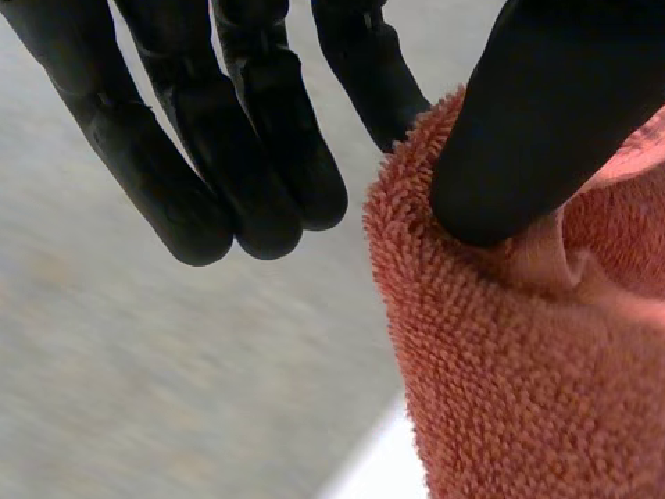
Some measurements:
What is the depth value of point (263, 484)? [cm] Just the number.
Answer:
61.6
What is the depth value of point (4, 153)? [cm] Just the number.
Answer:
54.8
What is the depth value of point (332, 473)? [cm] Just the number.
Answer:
65.0
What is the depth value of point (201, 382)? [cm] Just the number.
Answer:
60.0
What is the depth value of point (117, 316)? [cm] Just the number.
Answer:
57.4
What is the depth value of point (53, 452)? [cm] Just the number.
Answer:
54.6
